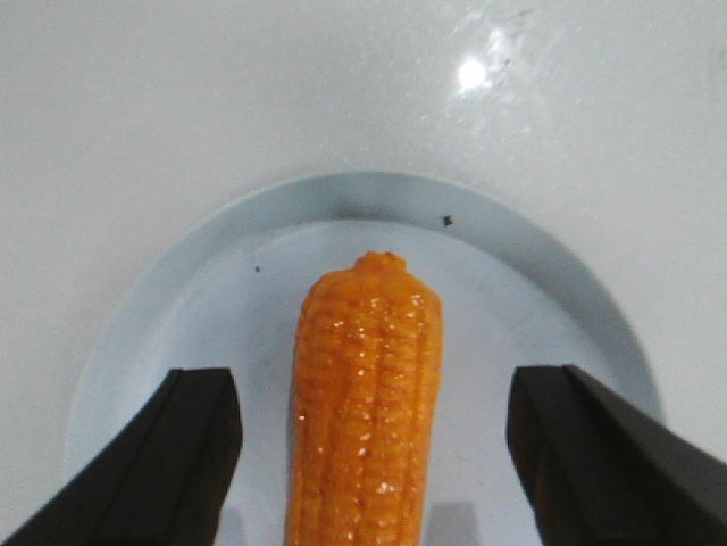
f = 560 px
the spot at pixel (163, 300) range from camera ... 198 mm
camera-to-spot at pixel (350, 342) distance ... 155 mm
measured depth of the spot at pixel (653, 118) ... 207 mm
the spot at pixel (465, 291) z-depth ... 199 mm
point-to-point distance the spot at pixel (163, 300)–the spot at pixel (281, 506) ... 81 mm
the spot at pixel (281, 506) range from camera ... 189 mm
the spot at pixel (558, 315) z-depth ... 196 mm
